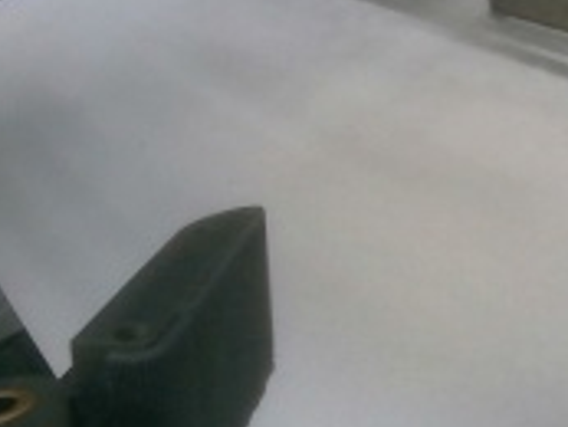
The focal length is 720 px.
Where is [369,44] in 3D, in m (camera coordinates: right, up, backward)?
(0.041, 0.081, -0.340)

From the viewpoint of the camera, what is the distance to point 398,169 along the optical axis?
271 millimetres

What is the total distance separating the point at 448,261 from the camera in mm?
231

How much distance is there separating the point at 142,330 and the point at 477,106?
229 mm

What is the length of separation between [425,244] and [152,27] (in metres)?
0.256

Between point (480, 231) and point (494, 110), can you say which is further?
point (494, 110)

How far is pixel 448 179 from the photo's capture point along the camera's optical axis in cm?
25.7

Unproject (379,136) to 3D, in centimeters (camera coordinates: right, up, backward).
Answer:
(3.9, 3.1, -28.9)

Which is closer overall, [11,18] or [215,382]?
[215,382]

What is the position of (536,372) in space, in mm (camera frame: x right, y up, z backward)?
(70, -45, -191)

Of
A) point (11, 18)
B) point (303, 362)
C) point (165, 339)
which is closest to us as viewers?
point (165, 339)

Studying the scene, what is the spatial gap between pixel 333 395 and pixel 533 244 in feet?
0.259

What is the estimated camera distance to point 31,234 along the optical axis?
0.329 meters

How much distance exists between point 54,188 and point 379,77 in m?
0.154

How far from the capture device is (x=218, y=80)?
1.200 ft

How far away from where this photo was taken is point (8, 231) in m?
0.337

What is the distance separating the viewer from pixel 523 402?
18.7 centimetres

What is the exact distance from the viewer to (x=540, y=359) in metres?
0.193

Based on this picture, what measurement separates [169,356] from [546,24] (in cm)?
27.2

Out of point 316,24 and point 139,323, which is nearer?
point 139,323

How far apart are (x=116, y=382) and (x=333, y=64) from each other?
0.284 m

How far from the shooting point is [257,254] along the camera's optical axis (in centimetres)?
10.0

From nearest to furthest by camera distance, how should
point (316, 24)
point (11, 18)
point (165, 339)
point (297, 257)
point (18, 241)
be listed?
point (165, 339) → point (297, 257) → point (18, 241) → point (316, 24) → point (11, 18)
